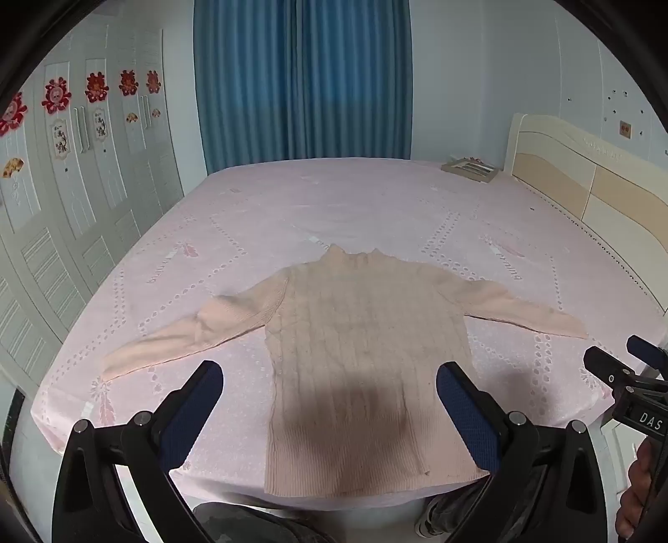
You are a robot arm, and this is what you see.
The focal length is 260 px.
Is the point at x=499, y=242 further away from the camera than the point at x=396, y=292? Yes or no?
yes
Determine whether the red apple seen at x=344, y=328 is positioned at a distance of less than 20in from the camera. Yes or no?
can't see any red apple
Where in the image do you see a pink bed, and how far from the camera (in inches)?
x=334, y=209, 33.9in
How much distance separates the camera from the point at x=397, y=75? (in inches) Just the number.
59.7
